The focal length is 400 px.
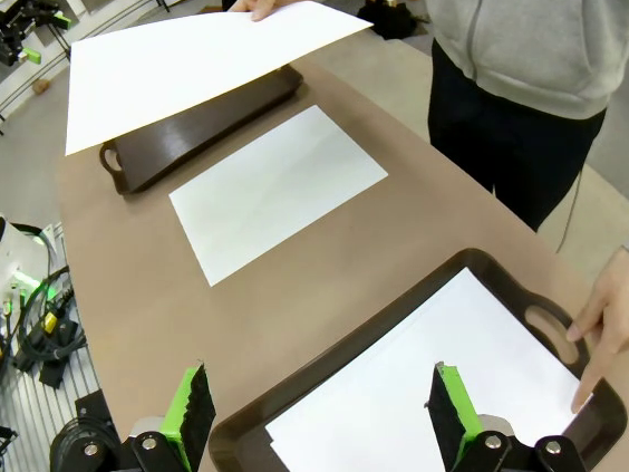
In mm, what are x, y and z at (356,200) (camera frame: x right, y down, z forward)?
(58, -50, 559)

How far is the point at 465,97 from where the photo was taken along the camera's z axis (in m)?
0.65

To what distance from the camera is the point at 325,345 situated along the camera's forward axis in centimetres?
46.0

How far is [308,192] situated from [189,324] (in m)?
0.25

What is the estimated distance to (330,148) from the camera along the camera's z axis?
622 mm

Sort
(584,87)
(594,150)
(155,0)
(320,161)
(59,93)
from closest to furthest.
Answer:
(584,87) < (320,161) < (594,150) < (59,93) < (155,0)

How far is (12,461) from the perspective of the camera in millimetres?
591

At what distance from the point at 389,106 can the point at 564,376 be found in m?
1.77

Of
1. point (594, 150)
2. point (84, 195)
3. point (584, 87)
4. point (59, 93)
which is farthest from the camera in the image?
point (59, 93)

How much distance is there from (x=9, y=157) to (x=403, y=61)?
10.942ft

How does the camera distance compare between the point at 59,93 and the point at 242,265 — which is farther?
the point at 59,93

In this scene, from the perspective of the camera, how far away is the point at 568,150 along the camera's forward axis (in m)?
0.59

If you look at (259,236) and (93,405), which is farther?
(93,405)

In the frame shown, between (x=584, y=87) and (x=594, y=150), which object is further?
(x=594, y=150)

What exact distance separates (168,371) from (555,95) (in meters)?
0.65

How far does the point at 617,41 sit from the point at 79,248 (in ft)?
2.93

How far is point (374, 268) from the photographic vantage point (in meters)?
0.50

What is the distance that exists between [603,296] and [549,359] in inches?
4.30

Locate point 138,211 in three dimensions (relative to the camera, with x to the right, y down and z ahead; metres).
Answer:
(-0.305, -0.045, 0.654)

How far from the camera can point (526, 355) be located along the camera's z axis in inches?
15.31

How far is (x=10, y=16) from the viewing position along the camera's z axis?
1.516 feet

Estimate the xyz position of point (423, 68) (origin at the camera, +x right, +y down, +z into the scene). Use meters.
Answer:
(0.603, -0.941, 2.069)

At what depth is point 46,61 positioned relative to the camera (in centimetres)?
332.6
